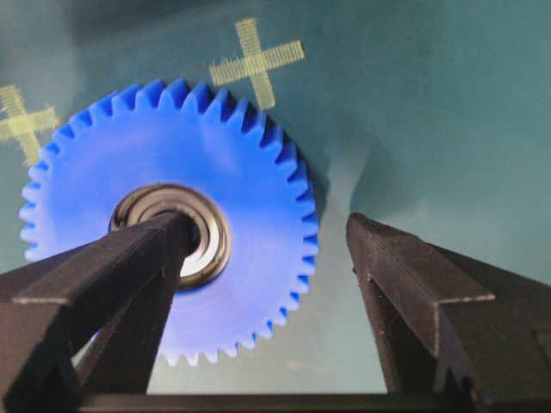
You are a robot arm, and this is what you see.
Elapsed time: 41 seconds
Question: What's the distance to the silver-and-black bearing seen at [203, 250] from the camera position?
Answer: 16.4 cm.

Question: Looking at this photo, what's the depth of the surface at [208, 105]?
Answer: 15.6 cm.

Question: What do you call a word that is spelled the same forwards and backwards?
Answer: A palindrome

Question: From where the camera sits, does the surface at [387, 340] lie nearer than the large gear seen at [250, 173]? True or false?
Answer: True.

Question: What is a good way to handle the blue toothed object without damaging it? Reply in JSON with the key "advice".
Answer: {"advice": "Hold it gently and evenly, and avoid squeezing hard on the teeth."}

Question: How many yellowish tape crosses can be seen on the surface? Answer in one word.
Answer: Two

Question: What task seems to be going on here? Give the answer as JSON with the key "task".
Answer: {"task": "picking up or placing a gear with a gripper"}

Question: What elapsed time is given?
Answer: The elapsed time is 41 seconds.

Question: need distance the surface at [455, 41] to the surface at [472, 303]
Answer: 9.2 cm.

